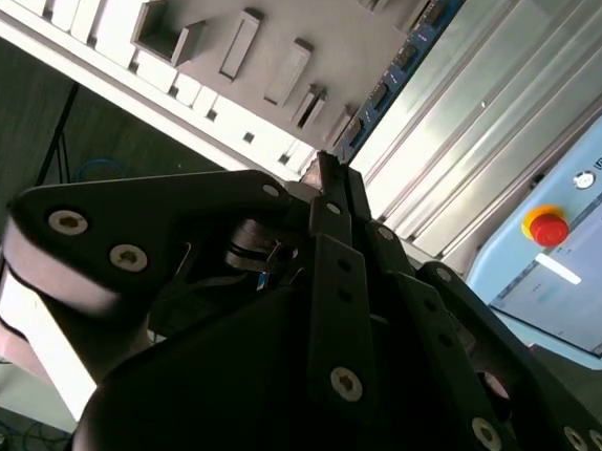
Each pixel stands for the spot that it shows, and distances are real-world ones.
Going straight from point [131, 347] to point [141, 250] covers 1.7 centimetres.
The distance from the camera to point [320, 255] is 9.6 centimetres.
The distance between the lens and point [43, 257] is 6.8 centimetres.
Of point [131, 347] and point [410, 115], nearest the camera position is point [131, 347].
